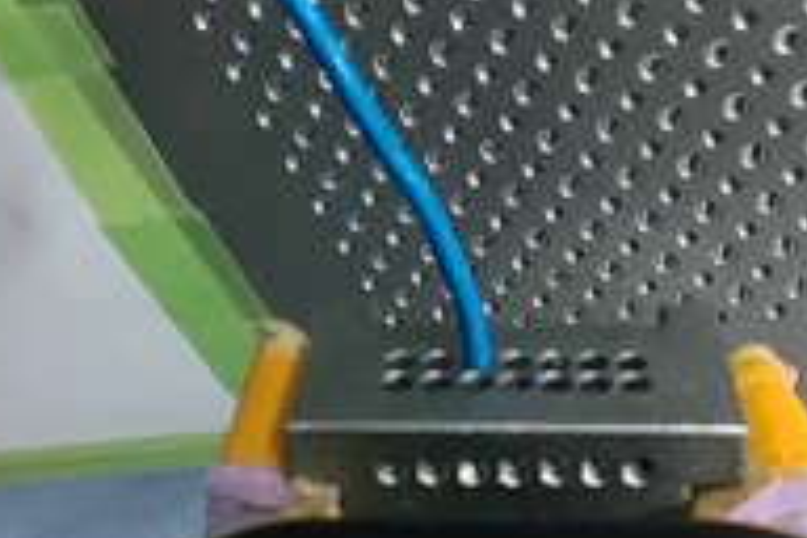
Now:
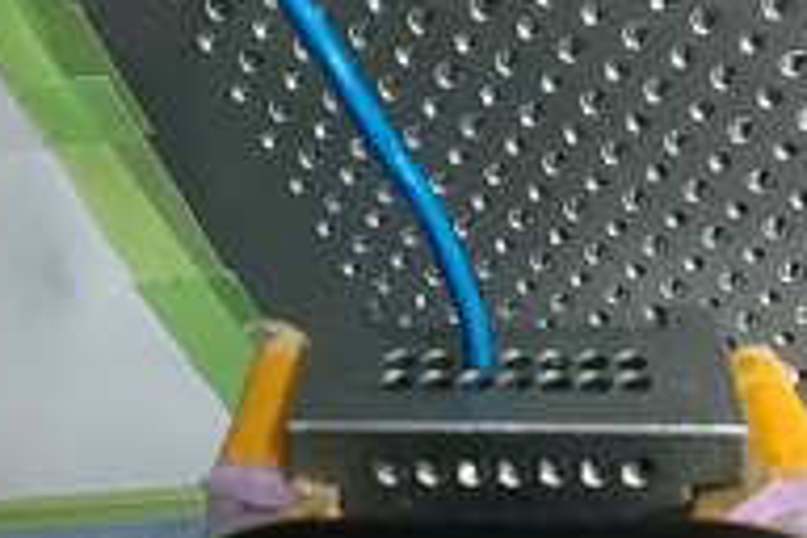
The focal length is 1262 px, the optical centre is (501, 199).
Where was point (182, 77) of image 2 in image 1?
[143, 6]
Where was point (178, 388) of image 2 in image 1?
[148, 334]
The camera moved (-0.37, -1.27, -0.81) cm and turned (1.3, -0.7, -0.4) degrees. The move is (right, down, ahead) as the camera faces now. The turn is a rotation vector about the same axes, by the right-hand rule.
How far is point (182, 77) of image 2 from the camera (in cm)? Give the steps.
In image 1: (143, 6)
Lens distortion: small
Without the rotation = (143, 6) rotated by (-1.3, 0.7, 0.4) degrees = (162, 33)
Shift in y = 33 − 77 = -44 px
Pixels from centre = 33 − 199 = -166 px
Depth = (focal length × move down − pixels from centre × move ahead) ÷ shift = (1262 × (-1.27) − (-166) × (-0.81)) ÷ (-44) = (-1602.74 − 134.46) ÷ (-44) = -1737.2 ÷ (-44) = 39.5 cm
